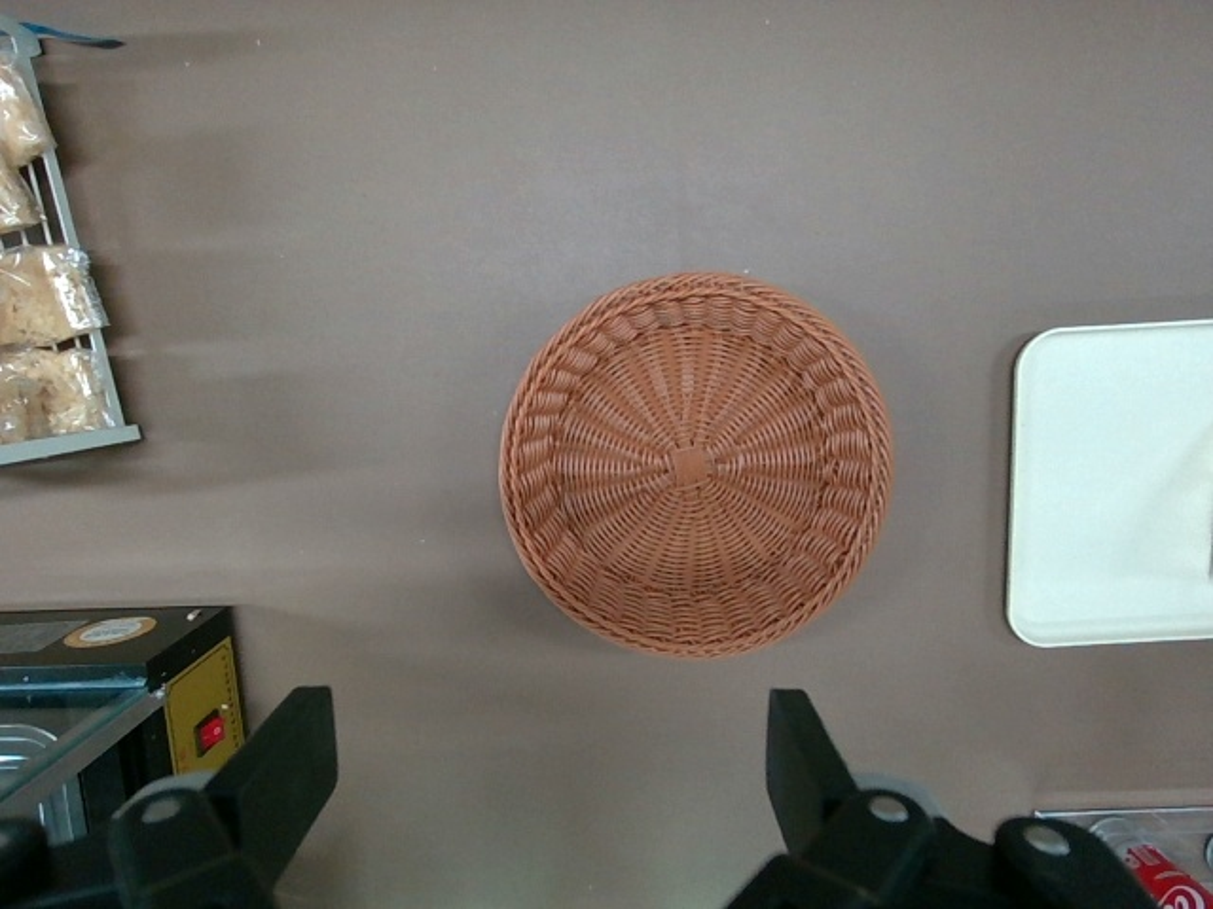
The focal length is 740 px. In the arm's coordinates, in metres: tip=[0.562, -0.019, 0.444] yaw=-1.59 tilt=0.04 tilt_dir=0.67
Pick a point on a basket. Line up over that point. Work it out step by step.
Basket: at (696, 449)
Where the gripper would land: (608, 457)
Offset right in the image ≈ 0.071 m
Offset up in the image ≈ 0.005 m
Image right, in the arm's axes = (cos(yaw), sin(yaw)) = (cos(-1.59), sin(-1.59)) = (-0.019, -1.000)
Image up, in the arm's axes = (-sin(yaw), cos(yaw)) = (1.000, -0.019)
Move = offset right * image right + offset up * image up = 0.071 * (-0.019, -1.000) + 0.005 * (1.000, -0.019) = (0.004, -0.071) m
Goal = tip + move = (0.562, -0.019) + (0.004, -0.071) = (0.566, -0.090) m
Distance to move = sqrt(0.004^2 + (-0.071)^2) = 0.071 m
Lined up already (within 0.02 m)? 0.071 >= 0.02, so no
